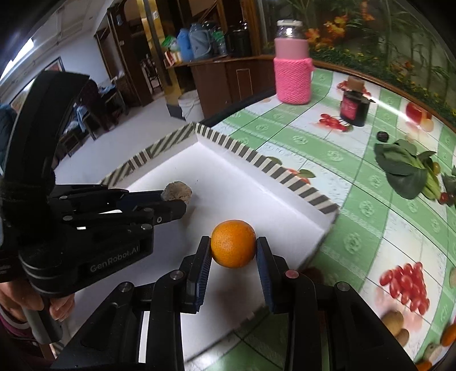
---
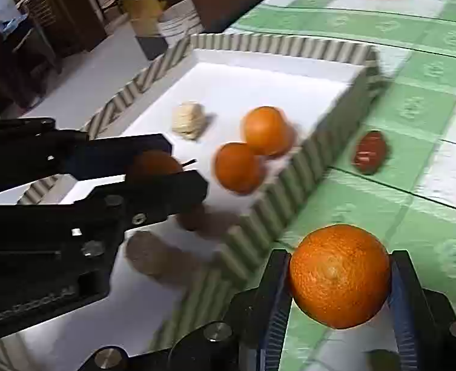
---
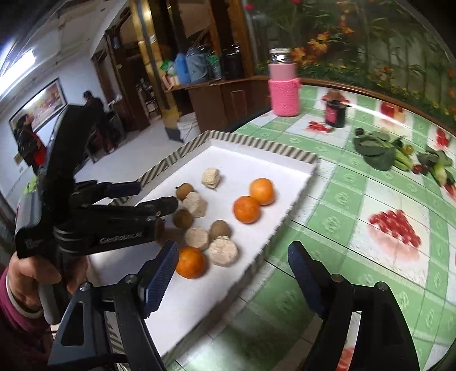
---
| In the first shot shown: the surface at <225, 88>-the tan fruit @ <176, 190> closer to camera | The tan fruit @ <176, 190>. |
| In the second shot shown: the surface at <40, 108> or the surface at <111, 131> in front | The surface at <111, 131>. |
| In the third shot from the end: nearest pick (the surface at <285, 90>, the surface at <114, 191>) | The surface at <114, 191>. |
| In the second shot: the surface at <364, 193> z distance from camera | 205 mm. |
